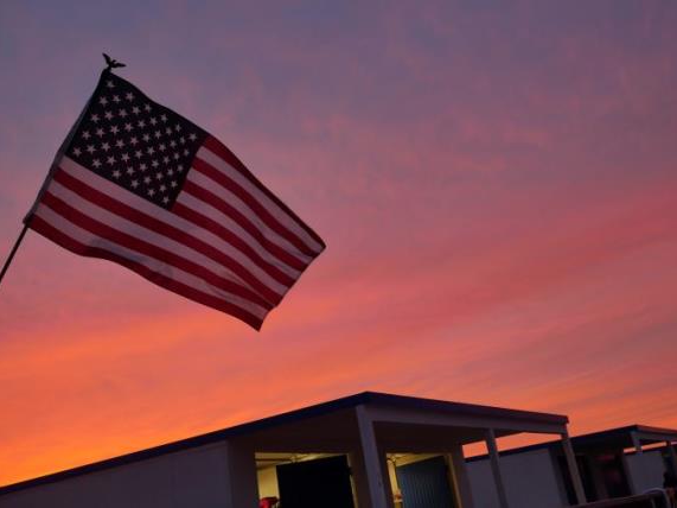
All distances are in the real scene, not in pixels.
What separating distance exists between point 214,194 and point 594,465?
30923 mm

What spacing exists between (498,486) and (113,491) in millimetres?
8800

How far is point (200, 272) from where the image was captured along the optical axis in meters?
7.56

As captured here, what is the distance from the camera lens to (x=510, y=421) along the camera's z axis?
60.7 ft

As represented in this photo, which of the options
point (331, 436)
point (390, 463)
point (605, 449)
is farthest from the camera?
point (605, 449)

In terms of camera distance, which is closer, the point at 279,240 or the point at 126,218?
the point at 126,218

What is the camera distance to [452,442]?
21997 millimetres

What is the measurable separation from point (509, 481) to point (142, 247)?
82.1ft

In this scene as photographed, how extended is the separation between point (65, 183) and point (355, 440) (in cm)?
1313

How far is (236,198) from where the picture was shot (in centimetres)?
799

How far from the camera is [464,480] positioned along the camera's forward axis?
21.8 meters

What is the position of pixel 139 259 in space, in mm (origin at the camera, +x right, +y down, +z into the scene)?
(-2067, 55, 7123)

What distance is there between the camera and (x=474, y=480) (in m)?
28.6

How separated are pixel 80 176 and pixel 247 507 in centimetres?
938

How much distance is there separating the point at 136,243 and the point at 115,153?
94 cm

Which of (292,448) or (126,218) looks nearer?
(126,218)

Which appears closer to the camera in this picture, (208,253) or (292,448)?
(208,253)

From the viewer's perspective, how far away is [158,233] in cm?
727

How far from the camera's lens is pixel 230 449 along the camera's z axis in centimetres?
1429

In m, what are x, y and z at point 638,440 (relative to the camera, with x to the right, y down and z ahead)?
(11.96, 7.45, 27.37)

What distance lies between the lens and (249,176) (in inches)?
321

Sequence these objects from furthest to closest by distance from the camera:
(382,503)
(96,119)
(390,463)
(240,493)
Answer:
(390,463) > (240,493) > (382,503) > (96,119)

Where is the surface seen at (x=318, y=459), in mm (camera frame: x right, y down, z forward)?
(-502, 5112, 17063)
